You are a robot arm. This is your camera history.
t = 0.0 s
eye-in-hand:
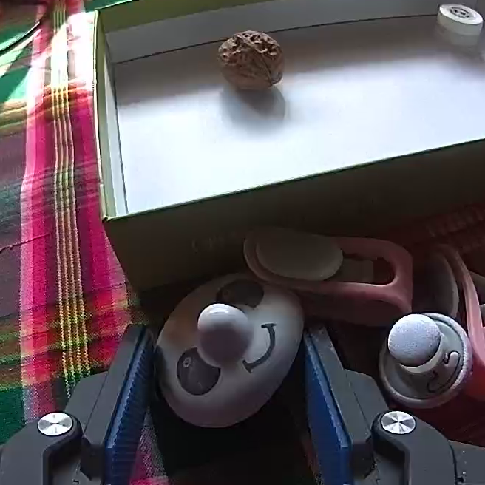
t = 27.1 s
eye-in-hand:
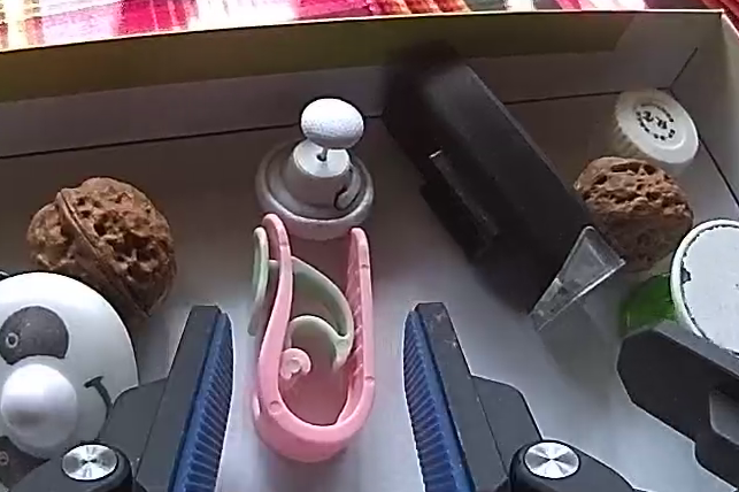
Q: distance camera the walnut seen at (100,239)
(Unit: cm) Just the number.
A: 12.5
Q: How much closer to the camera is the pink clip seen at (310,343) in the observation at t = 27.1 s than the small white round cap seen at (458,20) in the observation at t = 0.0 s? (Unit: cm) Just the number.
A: 7.6
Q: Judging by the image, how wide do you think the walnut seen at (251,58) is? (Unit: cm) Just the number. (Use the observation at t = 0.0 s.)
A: 2.7
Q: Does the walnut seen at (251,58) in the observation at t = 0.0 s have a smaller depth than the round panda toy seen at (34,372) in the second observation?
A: No
